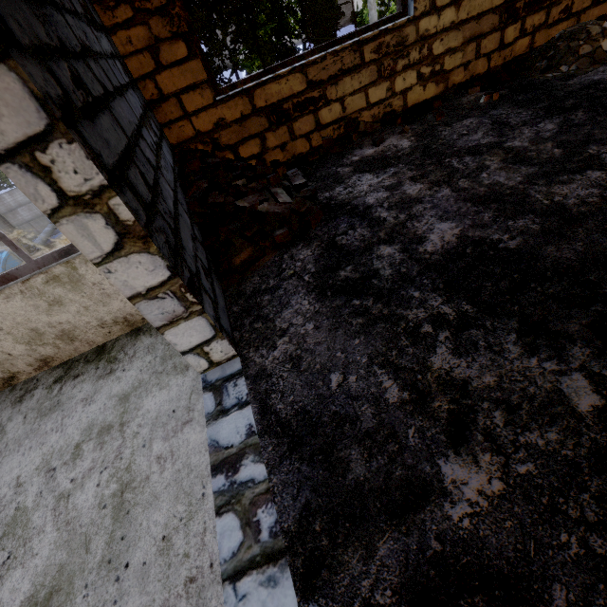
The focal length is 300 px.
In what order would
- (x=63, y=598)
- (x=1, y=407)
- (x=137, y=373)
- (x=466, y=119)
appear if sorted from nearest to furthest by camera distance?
(x=63, y=598), (x=137, y=373), (x=1, y=407), (x=466, y=119)

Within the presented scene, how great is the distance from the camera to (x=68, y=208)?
51.6 inches

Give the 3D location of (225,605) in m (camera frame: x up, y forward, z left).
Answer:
(-1.25, 1.26, 0.32)

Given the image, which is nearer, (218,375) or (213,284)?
(218,375)

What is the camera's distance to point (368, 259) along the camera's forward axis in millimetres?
2525

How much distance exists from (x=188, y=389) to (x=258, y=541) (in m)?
1.08

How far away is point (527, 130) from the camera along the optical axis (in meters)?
3.24

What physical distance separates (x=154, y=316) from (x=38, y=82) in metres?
1.10

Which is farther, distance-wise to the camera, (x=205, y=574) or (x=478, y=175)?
(x=478, y=175)

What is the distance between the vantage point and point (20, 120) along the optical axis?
1103 mm

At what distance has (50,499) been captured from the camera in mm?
1845

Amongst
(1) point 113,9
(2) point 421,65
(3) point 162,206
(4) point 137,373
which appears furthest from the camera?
(2) point 421,65

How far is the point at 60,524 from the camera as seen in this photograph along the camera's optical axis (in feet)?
5.63

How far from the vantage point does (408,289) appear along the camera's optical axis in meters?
2.17

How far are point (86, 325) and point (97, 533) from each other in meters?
1.66

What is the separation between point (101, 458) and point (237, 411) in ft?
3.09

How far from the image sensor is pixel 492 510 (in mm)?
1221

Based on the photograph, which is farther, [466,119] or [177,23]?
[466,119]

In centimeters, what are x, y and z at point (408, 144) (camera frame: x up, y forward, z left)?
(202, 386, -133)

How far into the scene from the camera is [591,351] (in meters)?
1.53

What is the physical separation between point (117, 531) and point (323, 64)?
524 centimetres

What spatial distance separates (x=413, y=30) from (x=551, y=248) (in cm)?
403

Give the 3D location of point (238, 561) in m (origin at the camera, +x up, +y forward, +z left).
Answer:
(-1.14, 1.35, 0.29)
